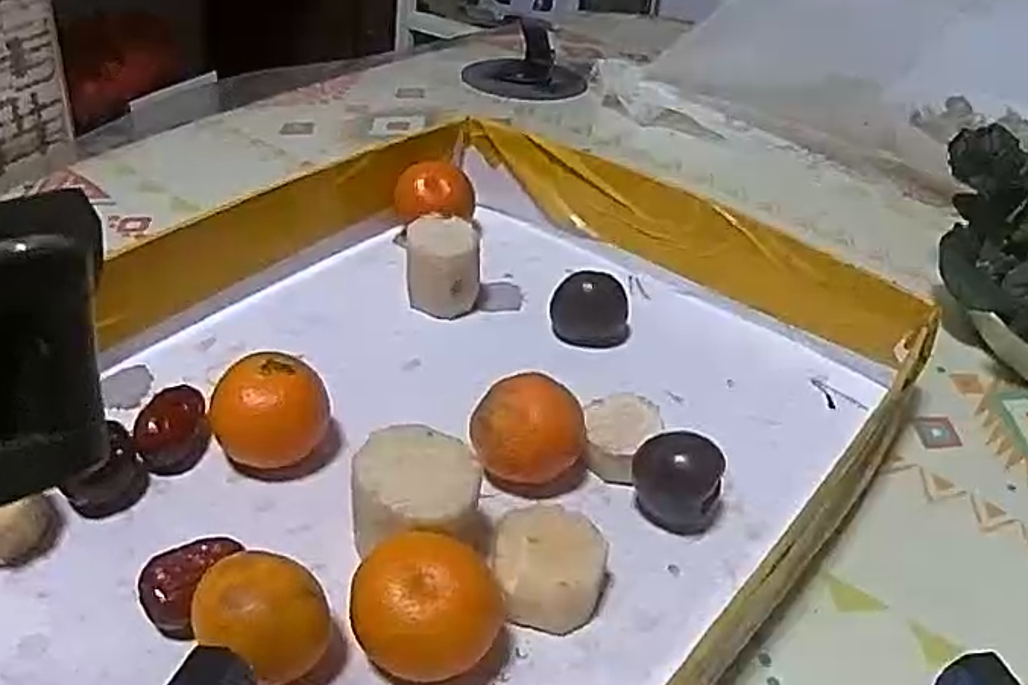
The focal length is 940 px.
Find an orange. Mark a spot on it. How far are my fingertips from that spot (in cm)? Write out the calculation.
Where the fingertips would meet: pixel (600, 659), depth ≈ 12.9 cm
Orange: pixel (425, 611), depth ≈ 20.5 cm
Ahead = object depth - fingertip depth = 20.5 - 12.9 = 7.6 cm
Right of the fingertips ≈ -3.9 cm
Down from the fingertips ≈ 1.1 cm
Total distance = sqrt(ahead^2 + right^2 + down^2) = sqrt(7.6^2 + (-3.9)^2 + 1.1^2) = 8.6 cm
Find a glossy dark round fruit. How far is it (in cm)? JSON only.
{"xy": [164, 590], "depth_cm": 21.1}
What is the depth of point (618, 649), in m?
0.24
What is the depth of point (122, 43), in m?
1.40
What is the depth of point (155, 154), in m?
0.45
